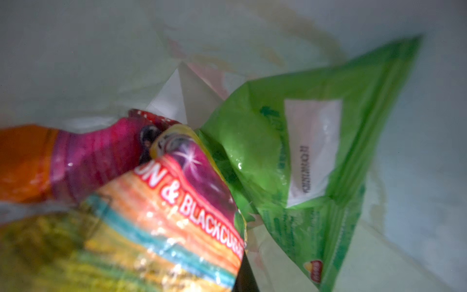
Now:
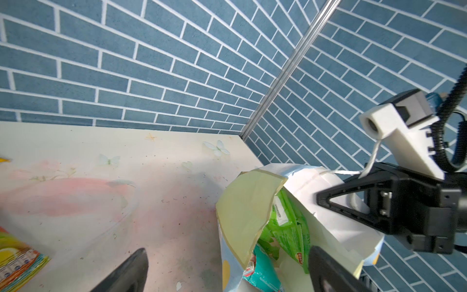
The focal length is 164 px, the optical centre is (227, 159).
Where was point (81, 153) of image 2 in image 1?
out of view
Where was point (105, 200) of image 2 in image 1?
out of view
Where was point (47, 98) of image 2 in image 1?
out of view
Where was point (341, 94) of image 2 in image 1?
out of view
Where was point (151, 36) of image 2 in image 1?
out of view
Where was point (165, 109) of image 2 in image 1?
out of view
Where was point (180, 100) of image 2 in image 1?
out of view
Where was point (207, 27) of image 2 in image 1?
out of view
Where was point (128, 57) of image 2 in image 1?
out of view
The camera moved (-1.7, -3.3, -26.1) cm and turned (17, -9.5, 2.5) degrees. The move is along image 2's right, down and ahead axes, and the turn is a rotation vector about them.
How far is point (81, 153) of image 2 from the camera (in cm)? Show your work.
Match in image 1: out of view, so can't triangulate
Estimated depth ≈ 35.1 cm
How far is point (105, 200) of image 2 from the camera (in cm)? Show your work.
Match in image 1: out of view, so can't triangulate
Estimated depth ≈ 31.7 cm
